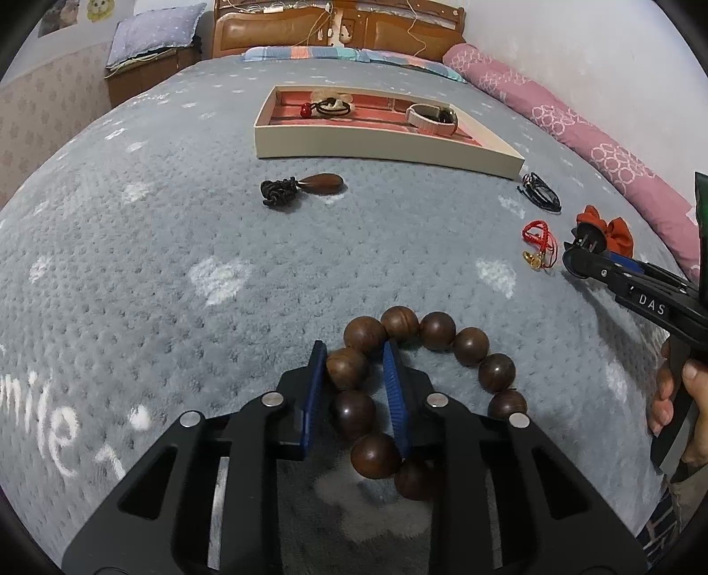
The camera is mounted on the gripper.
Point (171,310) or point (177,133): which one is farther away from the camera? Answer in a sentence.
That would be point (177,133).
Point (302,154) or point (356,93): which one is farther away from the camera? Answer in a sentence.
That would be point (356,93).
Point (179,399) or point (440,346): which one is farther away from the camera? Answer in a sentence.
That would be point (440,346).
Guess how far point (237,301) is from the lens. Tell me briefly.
Looks like 5.4 in.
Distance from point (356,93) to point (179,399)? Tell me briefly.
Close to 19.1 in.
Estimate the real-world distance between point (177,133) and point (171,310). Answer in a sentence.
It comes to 12.2 in.
